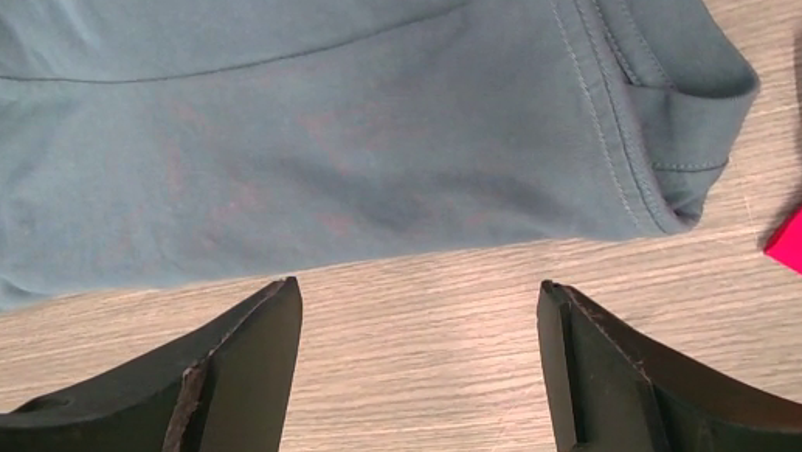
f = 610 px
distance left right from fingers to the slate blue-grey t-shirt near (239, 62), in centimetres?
7.1 centimetres left.
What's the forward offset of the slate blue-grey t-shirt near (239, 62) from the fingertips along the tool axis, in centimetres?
~11.3 centimetres.
